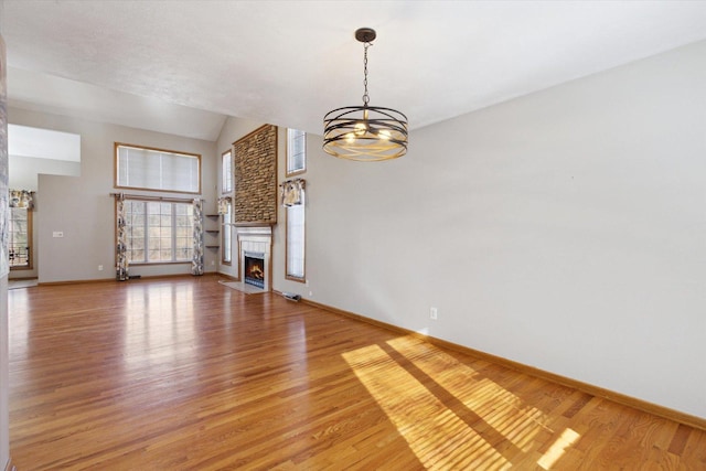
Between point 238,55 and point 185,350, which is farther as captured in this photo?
point 185,350

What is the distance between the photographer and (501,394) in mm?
2688

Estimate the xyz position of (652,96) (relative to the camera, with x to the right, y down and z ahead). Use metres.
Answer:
(2.23, -1.04, 2.46)

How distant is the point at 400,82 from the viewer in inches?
116

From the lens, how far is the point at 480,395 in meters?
2.66

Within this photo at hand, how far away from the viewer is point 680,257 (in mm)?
2348

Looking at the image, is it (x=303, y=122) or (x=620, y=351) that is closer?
(x=620, y=351)

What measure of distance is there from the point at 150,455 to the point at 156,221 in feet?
28.2

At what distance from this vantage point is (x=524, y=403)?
2545mm

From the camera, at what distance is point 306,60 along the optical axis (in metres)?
2.58

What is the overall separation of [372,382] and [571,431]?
1.45m

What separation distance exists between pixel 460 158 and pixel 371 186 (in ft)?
4.75

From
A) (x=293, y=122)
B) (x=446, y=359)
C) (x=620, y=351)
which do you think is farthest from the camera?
(x=293, y=122)

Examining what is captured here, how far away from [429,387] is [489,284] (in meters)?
1.26

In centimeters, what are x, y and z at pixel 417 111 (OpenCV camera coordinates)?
(71, -136, 363)

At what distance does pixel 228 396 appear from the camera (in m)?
2.59

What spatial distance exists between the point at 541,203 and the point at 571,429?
1.81 m

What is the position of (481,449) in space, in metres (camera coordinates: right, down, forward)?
(0.77, 1.28, 1.98)

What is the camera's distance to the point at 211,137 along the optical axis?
32.1 feet

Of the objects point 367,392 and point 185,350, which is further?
point 185,350

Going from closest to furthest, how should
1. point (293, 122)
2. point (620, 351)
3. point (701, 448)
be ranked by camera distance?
point (701, 448)
point (620, 351)
point (293, 122)

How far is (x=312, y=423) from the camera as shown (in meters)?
2.23

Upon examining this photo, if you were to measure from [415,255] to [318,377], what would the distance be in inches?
75.8
